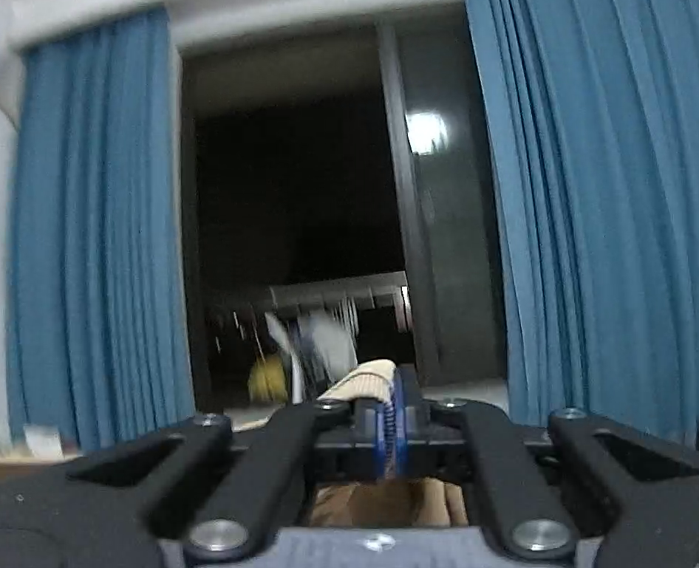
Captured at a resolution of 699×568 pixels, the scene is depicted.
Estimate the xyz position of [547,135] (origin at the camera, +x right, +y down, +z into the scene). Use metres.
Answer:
(0.665, -0.498, 1.723)

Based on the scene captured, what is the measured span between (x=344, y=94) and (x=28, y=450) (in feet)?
5.889

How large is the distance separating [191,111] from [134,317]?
88.3cm

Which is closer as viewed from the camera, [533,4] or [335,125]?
[533,4]

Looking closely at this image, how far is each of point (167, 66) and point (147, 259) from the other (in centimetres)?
76.8

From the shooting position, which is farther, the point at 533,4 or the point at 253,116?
the point at 253,116

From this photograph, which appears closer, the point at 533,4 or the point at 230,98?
the point at 533,4

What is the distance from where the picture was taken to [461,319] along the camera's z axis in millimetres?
1925

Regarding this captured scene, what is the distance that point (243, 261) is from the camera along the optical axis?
7.170ft

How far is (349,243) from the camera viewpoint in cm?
208.0

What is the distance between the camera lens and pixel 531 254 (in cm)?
166.8

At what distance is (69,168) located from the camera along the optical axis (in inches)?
75.86

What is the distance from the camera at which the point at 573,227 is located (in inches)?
66.59

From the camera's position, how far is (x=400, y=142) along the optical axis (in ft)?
6.484

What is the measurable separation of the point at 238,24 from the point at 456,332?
1.479 metres

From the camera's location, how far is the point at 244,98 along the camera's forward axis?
212.7cm

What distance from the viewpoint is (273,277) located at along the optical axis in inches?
85.48

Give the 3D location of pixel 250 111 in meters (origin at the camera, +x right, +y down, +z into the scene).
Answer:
(-0.412, -0.698, 2.148)

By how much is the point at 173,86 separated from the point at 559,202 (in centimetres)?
156.0

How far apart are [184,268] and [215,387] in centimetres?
48.2

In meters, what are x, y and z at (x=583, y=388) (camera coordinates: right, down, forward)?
(0.760, 0.353, 1.665)
